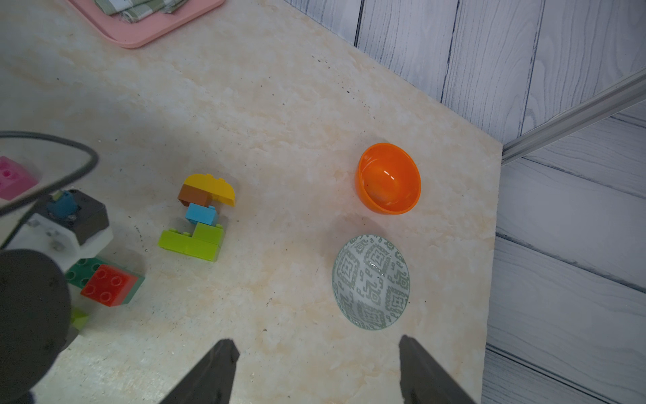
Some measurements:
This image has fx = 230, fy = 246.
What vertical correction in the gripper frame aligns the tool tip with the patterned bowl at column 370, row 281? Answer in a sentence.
It's 14.9 cm down in the gripper's frame.
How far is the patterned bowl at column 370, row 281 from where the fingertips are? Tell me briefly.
roughly 26.2 cm
